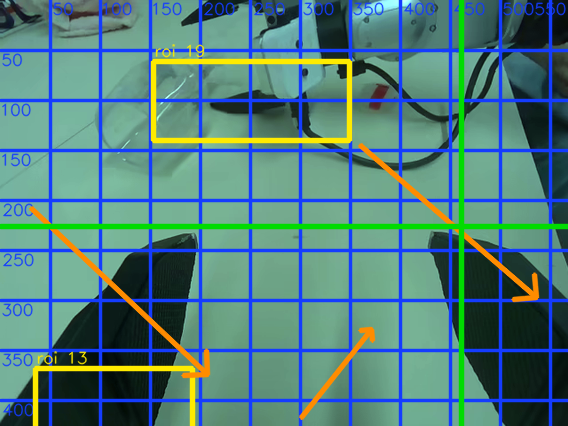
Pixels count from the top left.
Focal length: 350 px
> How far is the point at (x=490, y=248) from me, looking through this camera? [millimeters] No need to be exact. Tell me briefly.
I'd estimate 80 millimeters.
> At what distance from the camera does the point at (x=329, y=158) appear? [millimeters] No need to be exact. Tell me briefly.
Estimated at 284 millimeters.
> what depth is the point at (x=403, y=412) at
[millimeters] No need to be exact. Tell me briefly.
Maybe 155 millimeters.
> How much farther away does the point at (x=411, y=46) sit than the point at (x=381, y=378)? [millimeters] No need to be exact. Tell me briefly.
93 millimeters more distance.
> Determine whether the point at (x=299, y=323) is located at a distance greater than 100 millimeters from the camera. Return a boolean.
True
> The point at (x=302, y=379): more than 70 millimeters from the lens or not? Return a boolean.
True
